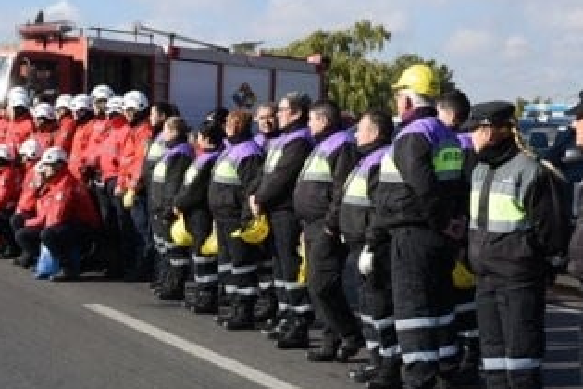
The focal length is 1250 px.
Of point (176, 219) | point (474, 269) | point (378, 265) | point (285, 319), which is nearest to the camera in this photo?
point (474, 269)

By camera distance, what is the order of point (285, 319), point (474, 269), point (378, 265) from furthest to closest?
point (285, 319) > point (378, 265) > point (474, 269)

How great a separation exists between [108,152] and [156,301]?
2.65 metres

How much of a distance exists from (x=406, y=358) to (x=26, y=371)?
264 centimetres

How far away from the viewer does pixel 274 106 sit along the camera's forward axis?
10.9 metres

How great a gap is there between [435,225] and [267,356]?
7.41 feet

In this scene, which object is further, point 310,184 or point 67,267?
point 67,267

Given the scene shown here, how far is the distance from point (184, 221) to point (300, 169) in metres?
2.33

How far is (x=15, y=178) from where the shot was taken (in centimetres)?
1471

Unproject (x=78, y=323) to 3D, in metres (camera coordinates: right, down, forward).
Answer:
(-1.78, 1.08, 10.41)

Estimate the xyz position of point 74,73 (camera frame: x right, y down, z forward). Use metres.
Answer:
(-3.80, -2.13, 21.79)

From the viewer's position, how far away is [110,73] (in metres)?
22.2

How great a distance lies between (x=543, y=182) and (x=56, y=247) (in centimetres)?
755

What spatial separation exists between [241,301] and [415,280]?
3.22 metres

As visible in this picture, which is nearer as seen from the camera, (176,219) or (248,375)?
(248,375)

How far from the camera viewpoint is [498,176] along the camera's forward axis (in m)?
6.56

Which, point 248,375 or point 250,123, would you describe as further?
point 250,123

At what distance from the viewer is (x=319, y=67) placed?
90.6ft

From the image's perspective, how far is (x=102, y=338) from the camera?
9.77 meters

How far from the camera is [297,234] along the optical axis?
9.77 m

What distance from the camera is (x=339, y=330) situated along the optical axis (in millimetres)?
9140

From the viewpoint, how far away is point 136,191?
1295 cm

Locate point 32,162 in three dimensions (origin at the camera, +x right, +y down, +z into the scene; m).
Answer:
(-3.05, -0.38, 14.60)
